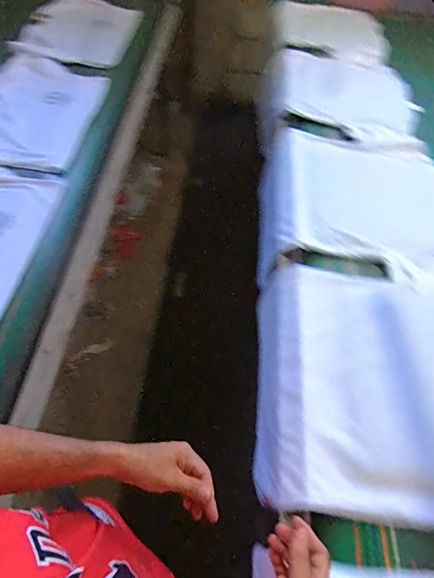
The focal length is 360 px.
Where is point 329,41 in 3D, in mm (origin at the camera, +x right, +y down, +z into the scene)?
(452, -1000, 1470)

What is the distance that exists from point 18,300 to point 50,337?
4.50 inches

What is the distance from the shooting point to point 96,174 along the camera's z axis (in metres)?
1.035

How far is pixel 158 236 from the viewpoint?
1.030 m

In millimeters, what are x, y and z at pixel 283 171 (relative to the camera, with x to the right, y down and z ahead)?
(204, -361, 1121)

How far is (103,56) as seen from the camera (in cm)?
142.1

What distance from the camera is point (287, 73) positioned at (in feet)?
4.423

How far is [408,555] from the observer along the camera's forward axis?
0.597 metres

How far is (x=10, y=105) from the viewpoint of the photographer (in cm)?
109.8

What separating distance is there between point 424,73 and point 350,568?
159.3cm

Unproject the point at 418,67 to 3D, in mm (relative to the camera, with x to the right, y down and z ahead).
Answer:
(767, -847, 1398)

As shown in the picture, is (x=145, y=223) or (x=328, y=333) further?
(x=145, y=223)

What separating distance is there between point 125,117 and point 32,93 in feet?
1.023

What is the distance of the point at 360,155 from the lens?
1156 millimetres

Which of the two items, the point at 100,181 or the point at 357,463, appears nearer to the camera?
the point at 357,463

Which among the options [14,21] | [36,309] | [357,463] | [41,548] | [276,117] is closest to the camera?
[41,548]

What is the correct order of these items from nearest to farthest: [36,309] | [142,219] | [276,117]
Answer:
[36,309] < [142,219] < [276,117]

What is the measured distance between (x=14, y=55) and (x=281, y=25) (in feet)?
3.381

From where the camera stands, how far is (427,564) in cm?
59.4

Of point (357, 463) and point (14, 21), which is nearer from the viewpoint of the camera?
point (357, 463)

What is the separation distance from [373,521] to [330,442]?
131mm

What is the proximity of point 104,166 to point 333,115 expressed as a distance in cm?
79.8

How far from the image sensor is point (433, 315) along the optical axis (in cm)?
80.2
